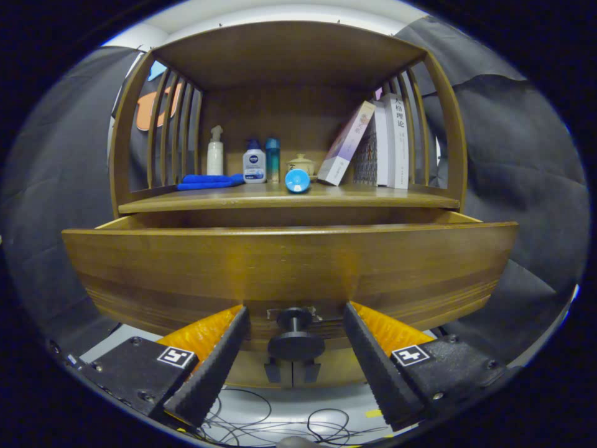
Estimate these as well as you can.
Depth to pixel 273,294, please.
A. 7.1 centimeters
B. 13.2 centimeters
B
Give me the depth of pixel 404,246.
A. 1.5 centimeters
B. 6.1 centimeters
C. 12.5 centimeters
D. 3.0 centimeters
C
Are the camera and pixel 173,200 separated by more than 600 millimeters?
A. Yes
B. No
B
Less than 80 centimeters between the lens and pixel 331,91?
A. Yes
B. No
A
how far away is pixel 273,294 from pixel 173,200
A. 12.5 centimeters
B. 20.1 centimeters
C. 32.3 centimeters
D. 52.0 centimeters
B
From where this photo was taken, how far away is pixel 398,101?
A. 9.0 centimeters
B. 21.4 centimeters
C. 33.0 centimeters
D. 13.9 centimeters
C
